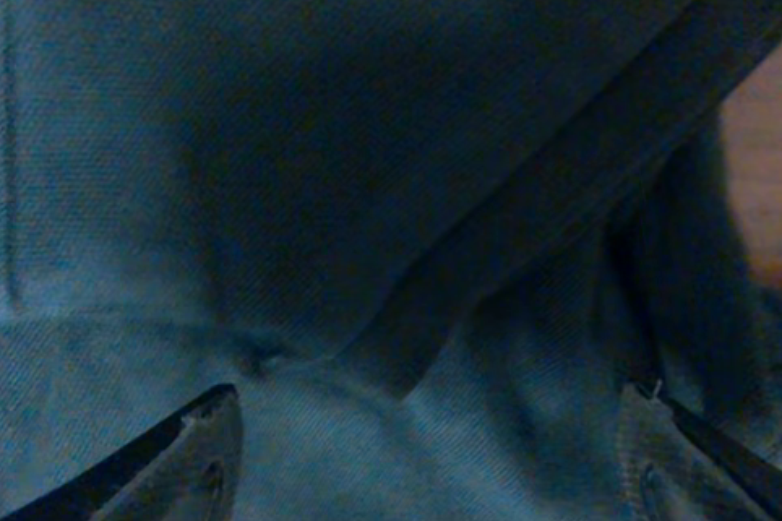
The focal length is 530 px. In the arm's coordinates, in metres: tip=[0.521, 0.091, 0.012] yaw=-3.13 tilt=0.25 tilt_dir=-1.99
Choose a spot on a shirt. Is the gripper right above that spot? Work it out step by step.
Shirt: at (448, 268)
Where the gripper would land: (417, 380)
Offset right in the image ~ 0.006 m
Offset up in the image ~ 0.024 m
Image right, in the arm's axes = (cos(yaw), sin(yaw)) = (cos(-3.13), sin(-3.13)) = (-1.000, -0.012)
Image up, in the arm's axes = (-sin(yaw), cos(yaw)) = (0.012, -1.000)
Move = offset right * image right + offset up * image up = 0.006 * (-1.000, -0.012) + 0.024 * (0.012, -1.000) = (-0.006, -0.024) m
Goal = tip + move = (0.521, 0.091) + (-0.006, -0.024) = (0.515, 0.067) m
Length of the move = sqrt((-0.006)**2 + (-0.024)**2) = 0.025 m
Lined up (within 0.02 m)? 0.025 >= 0.02, so no
